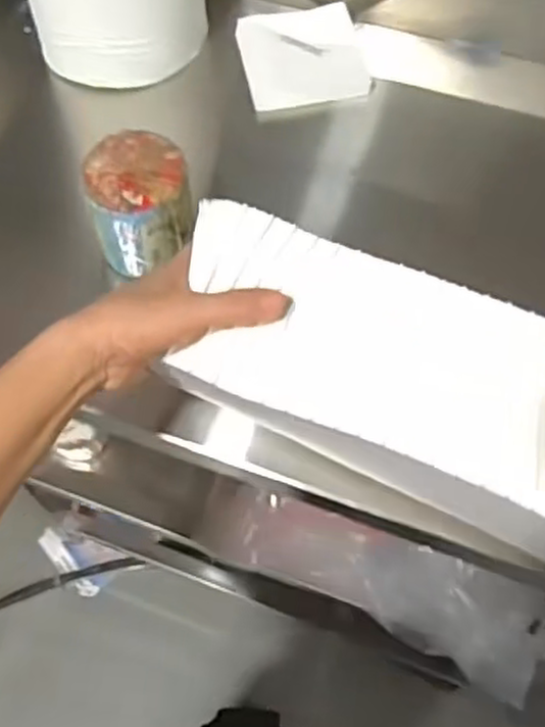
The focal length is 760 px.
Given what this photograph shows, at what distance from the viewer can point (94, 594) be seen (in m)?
1.40

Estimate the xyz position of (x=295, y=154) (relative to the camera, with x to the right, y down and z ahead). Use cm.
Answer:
(2.8, -26.4, 93.8)

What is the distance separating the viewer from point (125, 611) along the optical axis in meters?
1.41

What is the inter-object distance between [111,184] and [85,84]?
0.772 feet

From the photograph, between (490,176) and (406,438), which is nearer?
(406,438)

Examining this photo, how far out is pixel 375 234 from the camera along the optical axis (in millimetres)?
947

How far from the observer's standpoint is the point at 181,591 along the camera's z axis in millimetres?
1400

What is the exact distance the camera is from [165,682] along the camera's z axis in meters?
1.39

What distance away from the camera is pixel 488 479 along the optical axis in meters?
0.44

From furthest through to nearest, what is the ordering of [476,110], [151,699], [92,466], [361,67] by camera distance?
[151,699] > [92,466] > [476,110] > [361,67]

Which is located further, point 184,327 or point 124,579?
point 124,579

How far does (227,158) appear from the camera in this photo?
0.97 meters

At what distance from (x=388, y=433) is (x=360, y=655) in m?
0.95

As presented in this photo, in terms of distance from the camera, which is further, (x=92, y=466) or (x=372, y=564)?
(x=92, y=466)

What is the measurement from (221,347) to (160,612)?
106.5 centimetres

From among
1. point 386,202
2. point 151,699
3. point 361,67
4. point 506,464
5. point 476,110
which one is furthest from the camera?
point 151,699

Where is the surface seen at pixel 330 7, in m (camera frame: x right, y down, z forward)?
(0.060, -0.374, 0.775)

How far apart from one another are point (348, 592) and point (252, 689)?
525 mm

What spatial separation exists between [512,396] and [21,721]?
124.7 cm

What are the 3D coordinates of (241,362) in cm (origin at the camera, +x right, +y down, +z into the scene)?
(-2.0, -0.1, 46.2)

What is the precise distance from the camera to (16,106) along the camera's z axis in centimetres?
82.6

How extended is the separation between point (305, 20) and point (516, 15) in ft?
0.70

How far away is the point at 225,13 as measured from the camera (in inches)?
32.09
